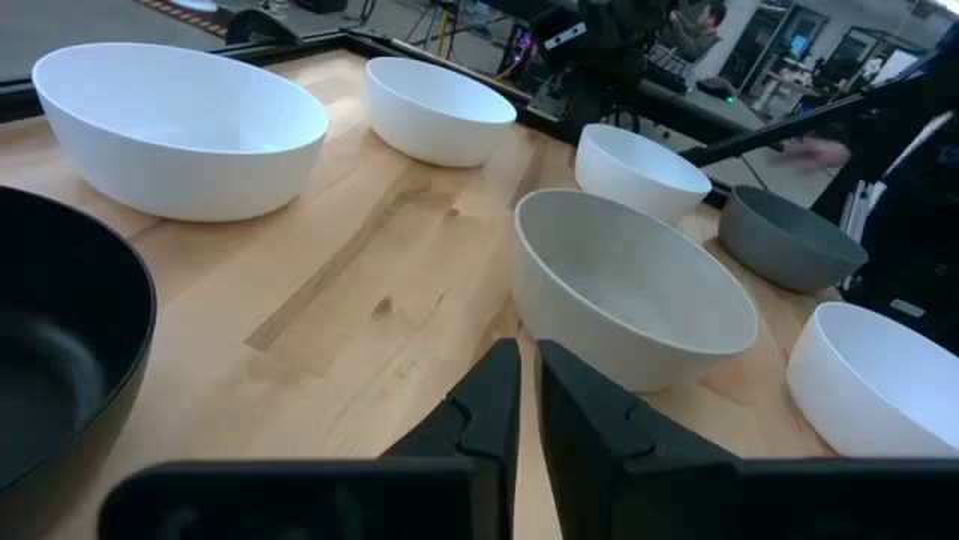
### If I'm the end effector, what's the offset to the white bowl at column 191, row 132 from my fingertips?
23.0 cm to the left, 3.3 cm up, 27.8 cm forward

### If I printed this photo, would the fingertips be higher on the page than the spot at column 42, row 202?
no

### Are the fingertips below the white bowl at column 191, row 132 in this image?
yes

